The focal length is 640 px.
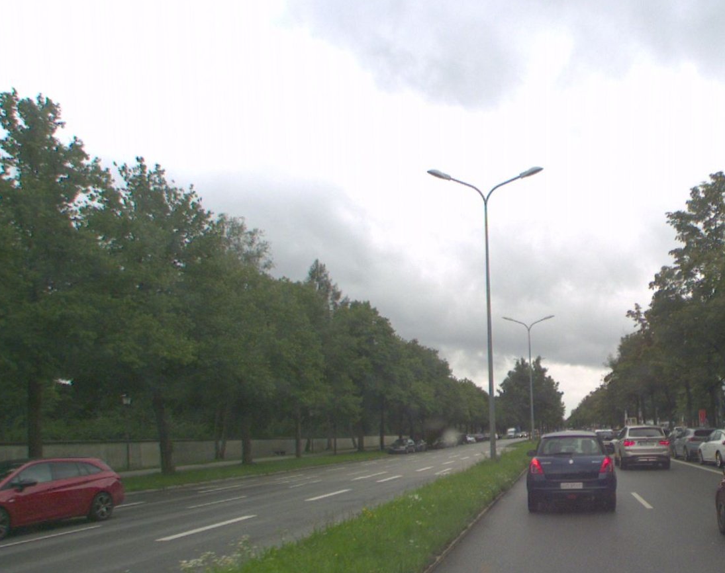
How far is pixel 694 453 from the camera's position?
24627 millimetres

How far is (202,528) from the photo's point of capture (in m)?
12.3

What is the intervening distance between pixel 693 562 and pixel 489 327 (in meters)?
16.1

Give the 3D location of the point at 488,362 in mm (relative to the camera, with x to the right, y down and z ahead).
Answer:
(4279, 2418, 21884)

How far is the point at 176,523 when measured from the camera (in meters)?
13.9

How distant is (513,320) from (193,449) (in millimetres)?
27694

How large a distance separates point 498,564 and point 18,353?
68.7ft

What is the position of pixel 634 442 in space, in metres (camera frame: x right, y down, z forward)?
(9.33, 5.14, 20.53)

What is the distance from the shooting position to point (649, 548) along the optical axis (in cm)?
706

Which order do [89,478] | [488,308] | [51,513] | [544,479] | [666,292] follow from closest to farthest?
[544,479] < [51,513] < [89,478] < [488,308] < [666,292]

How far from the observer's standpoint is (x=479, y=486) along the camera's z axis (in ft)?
44.9

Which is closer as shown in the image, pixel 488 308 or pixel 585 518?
pixel 585 518

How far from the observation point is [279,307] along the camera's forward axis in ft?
132

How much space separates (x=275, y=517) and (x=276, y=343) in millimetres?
24376

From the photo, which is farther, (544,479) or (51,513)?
(51,513)

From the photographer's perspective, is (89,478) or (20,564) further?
(89,478)

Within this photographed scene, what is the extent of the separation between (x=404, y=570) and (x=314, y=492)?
46.6 feet

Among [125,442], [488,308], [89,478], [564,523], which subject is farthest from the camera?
[125,442]

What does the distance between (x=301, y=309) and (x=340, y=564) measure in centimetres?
3554

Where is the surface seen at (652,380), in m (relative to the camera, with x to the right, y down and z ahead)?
(22.91, 6.83, 47.68)

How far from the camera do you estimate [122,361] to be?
24.9 meters

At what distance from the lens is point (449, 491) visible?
1131cm

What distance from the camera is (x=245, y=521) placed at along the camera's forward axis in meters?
13.1
